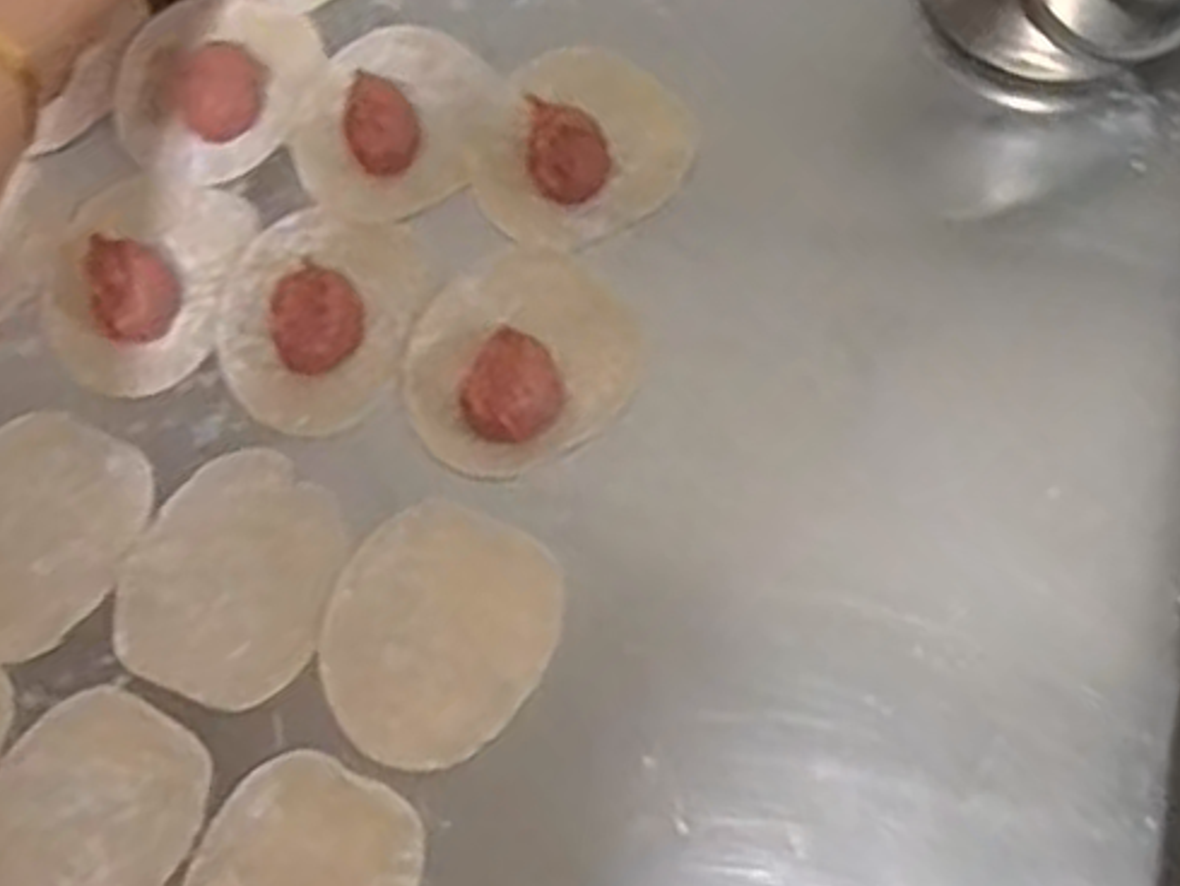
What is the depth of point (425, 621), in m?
0.473
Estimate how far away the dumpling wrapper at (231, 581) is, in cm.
49.1
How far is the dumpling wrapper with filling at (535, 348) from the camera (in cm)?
51.2
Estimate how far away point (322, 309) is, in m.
0.506
